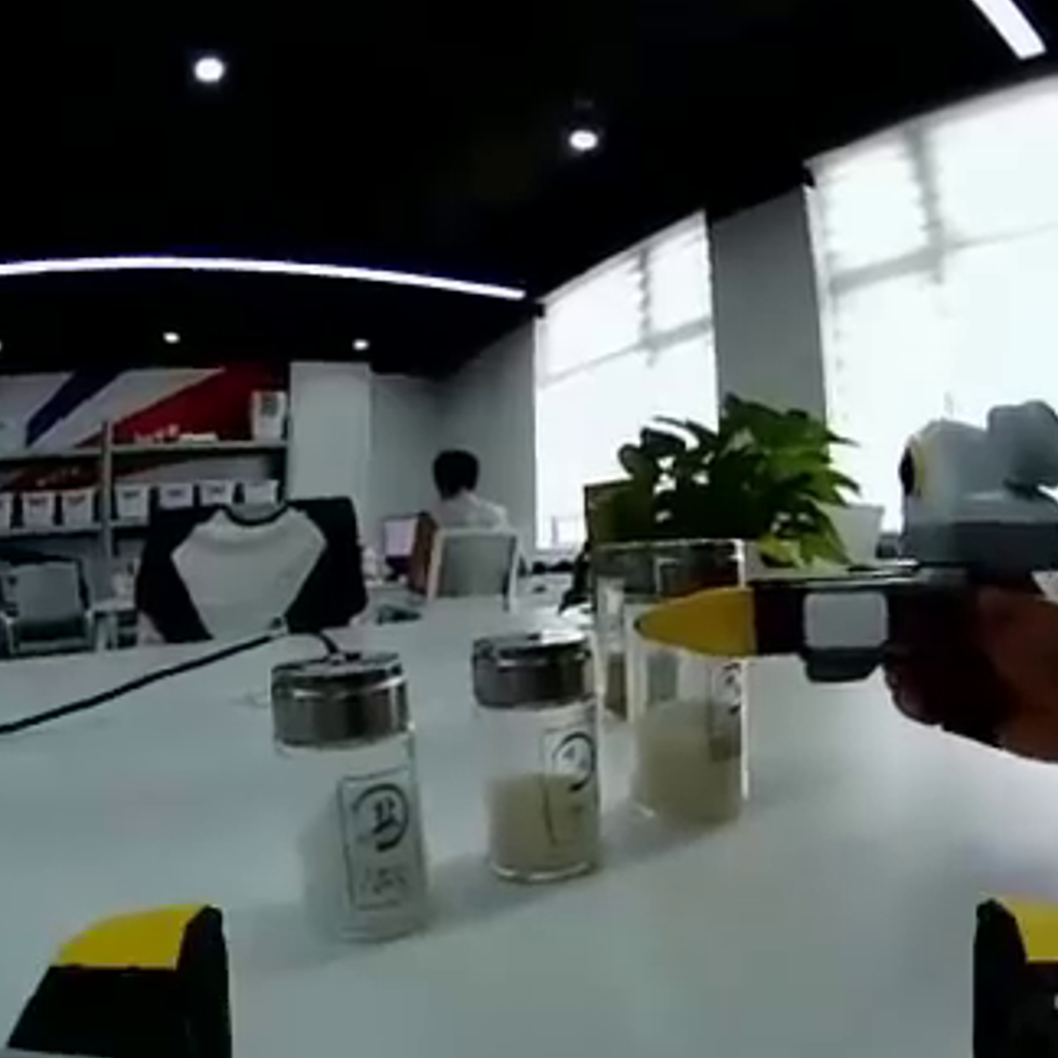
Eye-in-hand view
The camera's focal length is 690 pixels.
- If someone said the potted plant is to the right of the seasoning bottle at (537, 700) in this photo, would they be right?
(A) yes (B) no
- A
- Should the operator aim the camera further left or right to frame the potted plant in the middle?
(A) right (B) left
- A
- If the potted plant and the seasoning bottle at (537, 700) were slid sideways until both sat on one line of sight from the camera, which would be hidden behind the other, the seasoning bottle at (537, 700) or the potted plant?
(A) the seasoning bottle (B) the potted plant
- B
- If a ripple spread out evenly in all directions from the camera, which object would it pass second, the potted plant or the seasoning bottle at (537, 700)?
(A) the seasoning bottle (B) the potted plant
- B
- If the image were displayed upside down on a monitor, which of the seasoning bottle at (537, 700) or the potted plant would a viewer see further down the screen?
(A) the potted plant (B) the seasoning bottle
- A
